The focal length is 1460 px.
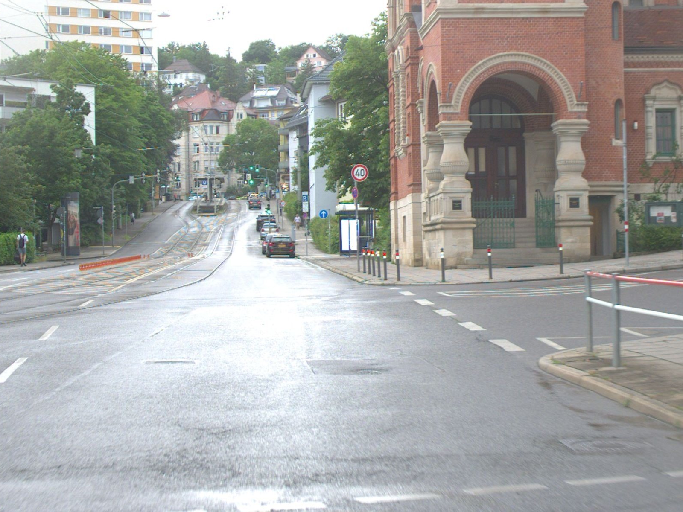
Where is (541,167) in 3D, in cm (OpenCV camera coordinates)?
(673, -296, 4916)

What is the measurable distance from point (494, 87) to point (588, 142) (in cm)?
505

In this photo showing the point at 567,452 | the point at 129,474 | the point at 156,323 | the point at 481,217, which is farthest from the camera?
the point at 481,217

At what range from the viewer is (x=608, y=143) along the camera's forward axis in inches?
1860

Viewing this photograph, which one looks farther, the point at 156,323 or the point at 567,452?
the point at 156,323

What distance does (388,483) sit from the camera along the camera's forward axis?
8.82 metres

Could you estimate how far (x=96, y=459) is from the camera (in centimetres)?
981

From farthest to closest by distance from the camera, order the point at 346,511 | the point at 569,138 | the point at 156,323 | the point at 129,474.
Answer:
the point at 569,138 > the point at 156,323 > the point at 129,474 > the point at 346,511

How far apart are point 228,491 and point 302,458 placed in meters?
1.27

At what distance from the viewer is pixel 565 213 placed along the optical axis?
45095 mm

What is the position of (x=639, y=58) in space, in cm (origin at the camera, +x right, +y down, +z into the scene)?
(1002, -660, 4928)

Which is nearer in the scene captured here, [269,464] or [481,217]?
[269,464]

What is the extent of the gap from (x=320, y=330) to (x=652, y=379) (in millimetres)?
7613

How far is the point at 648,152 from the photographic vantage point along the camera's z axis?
49.3 metres

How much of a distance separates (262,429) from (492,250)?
3427 centimetres

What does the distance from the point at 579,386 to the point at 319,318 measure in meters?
9.59

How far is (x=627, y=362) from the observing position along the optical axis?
15.1m

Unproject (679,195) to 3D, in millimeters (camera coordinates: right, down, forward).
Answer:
(11385, -2030, 49357)

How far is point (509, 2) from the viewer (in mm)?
44914

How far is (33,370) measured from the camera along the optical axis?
51.7ft

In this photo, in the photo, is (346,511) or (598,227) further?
(598,227)

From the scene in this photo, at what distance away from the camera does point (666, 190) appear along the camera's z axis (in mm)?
44442

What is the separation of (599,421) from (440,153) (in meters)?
41.3
